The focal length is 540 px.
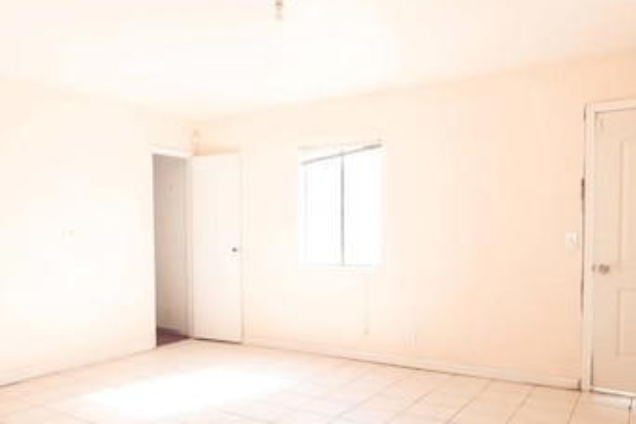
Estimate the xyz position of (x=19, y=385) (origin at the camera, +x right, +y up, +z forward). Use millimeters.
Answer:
(-2405, -1399, 4005)

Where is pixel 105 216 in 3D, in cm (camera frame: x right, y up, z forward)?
(-205, -5, 499)

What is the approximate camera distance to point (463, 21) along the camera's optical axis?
3.46 m

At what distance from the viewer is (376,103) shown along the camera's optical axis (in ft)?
16.6

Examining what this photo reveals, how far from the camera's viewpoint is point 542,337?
430cm

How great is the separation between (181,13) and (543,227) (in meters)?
3.06

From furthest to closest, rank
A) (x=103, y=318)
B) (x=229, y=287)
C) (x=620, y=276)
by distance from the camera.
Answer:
(x=229, y=287), (x=103, y=318), (x=620, y=276)

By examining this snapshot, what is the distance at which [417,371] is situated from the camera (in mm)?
4687

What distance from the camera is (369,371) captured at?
4666mm

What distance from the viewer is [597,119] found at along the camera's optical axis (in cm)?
419

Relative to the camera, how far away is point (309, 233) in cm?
550

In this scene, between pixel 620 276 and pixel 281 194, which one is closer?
pixel 620 276

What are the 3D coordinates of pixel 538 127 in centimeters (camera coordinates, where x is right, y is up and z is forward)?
(167, 63, 437)

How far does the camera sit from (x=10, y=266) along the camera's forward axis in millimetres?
4137

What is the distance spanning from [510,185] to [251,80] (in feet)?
7.43

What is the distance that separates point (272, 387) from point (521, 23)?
3.06 metres

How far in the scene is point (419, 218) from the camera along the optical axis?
482cm

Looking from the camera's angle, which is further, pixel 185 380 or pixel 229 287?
pixel 229 287

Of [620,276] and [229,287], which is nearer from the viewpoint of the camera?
[620,276]

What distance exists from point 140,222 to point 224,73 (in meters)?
1.92

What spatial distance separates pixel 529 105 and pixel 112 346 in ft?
13.9

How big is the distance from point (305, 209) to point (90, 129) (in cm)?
221

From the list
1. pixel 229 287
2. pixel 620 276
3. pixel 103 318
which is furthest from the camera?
pixel 229 287
